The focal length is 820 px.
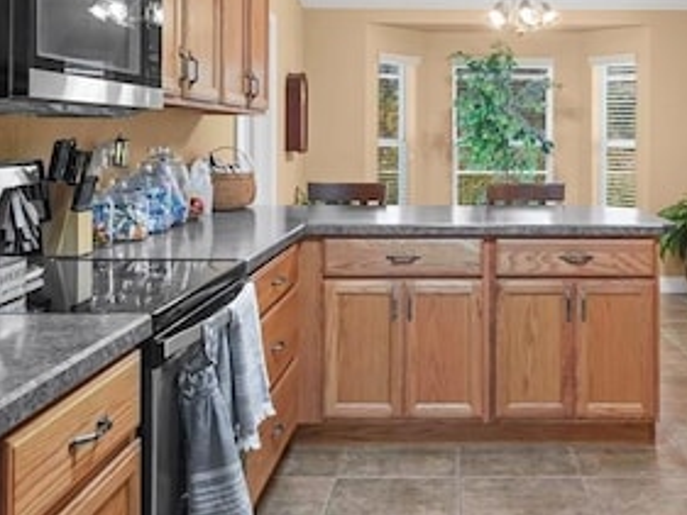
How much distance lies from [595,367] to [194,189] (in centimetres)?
177

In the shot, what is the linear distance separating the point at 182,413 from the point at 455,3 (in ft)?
16.8

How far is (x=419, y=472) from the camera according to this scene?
10.5ft

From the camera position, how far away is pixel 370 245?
329 centimetres

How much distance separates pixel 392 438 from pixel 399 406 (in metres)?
0.18

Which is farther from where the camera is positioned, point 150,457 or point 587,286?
point 587,286

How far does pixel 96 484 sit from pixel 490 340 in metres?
2.04

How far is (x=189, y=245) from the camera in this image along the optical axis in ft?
8.94

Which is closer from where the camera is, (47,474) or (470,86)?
(47,474)

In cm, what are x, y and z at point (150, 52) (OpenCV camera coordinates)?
(-50, -55, 219)

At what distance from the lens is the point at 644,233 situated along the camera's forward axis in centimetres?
310

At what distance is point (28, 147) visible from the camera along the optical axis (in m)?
2.42

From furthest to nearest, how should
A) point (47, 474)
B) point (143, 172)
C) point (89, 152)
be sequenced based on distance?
1. point (143, 172)
2. point (89, 152)
3. point (47, 474)

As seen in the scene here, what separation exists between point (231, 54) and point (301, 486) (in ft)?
5.44

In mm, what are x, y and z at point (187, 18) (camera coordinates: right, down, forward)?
(-521, -814, 2762)

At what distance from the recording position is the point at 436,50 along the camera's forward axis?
7.10 m

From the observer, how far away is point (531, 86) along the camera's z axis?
7026mm

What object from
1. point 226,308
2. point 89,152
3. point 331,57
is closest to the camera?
point 226,308

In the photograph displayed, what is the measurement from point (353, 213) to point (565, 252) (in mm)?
1027

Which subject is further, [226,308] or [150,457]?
[226,308]

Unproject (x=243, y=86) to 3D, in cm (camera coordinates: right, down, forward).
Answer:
(-42, -74, 349)

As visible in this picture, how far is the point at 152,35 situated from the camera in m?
2.19

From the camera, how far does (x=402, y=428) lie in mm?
3440
